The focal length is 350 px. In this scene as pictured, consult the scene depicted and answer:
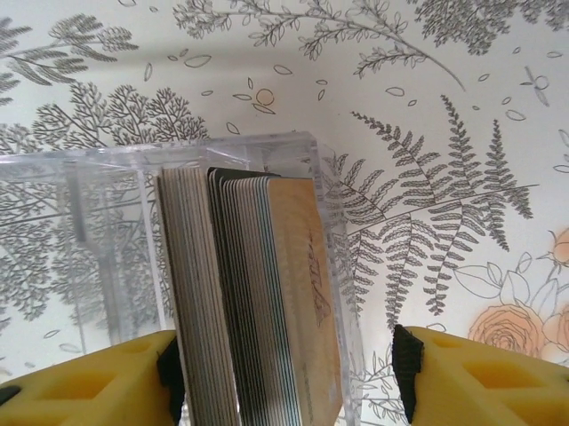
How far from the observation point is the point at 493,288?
0.16 metres

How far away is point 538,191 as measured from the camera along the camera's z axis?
0.17m

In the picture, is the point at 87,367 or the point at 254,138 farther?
the point at 254,138

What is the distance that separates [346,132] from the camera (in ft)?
0.51

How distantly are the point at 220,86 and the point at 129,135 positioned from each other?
0.04 metres

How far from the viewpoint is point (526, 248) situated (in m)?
0.16

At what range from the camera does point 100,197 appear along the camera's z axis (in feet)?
0.47

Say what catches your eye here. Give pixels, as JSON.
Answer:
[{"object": "credit cards", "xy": [249, 293]}, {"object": "clear plastic box", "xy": [97, 239]}]

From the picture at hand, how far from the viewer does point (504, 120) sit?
163 mm

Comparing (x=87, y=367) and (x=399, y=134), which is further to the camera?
(x=399, y=134)

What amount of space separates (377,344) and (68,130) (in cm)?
16.1

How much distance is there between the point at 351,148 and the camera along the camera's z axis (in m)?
0.15

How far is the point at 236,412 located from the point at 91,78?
13.7 centimetres

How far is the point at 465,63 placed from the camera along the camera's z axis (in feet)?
0.53

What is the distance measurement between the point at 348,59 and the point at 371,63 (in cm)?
1.0

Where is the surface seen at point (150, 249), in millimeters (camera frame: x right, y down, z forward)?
(-57, 15, 144)

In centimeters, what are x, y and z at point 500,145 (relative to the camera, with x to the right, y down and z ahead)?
(10.1, -3.2, 16.2)
